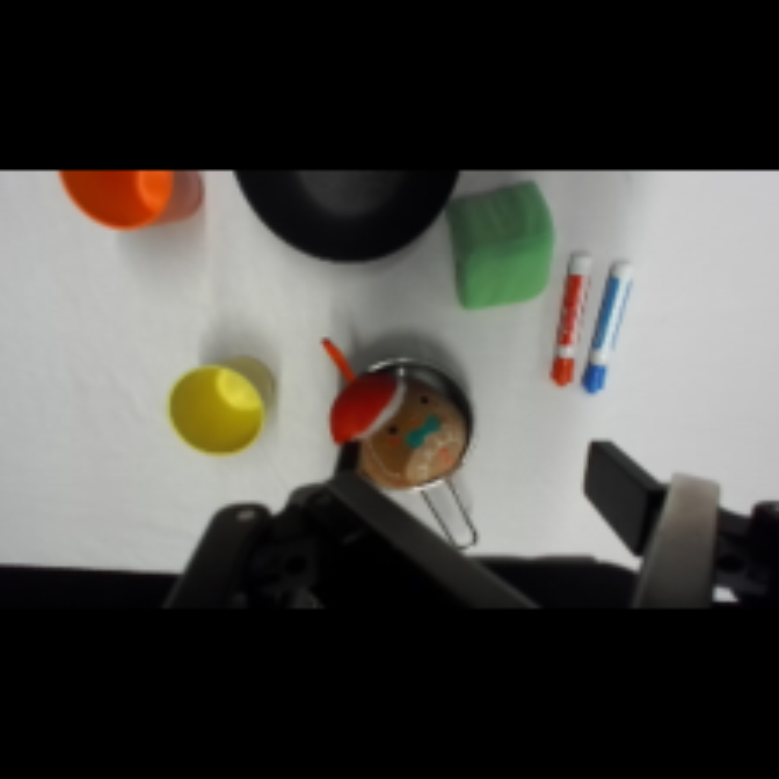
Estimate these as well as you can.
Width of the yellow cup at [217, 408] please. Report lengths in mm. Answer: 92
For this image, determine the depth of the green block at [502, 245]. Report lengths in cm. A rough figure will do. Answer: 35
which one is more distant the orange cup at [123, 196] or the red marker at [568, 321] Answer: red marker
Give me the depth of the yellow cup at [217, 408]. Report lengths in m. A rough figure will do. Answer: 0.42
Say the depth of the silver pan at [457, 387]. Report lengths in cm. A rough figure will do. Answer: 38
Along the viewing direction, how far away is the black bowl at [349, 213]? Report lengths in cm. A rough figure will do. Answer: 38
